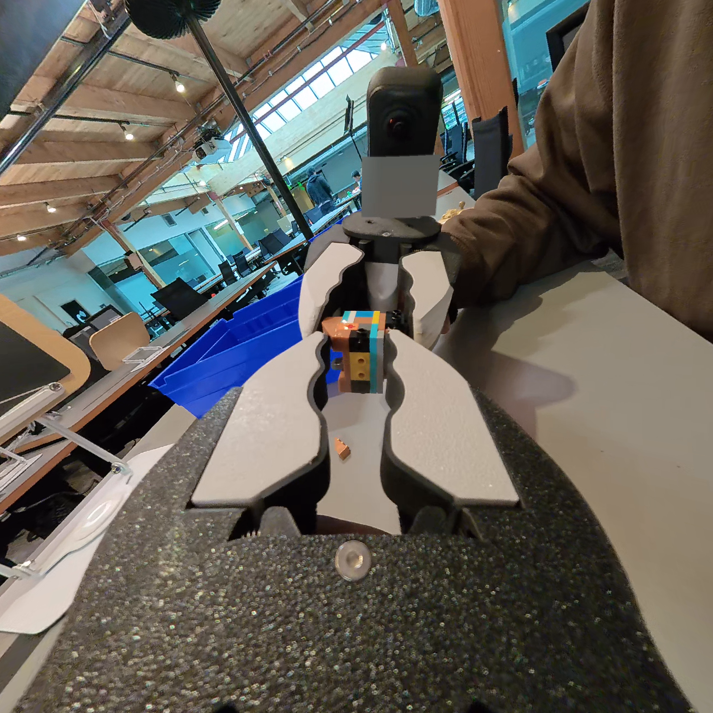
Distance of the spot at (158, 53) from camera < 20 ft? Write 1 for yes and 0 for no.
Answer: 1
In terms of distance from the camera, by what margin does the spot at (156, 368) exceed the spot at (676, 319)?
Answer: Around 5.8 ft.
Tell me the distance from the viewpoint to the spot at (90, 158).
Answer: Around 14.7 ft.
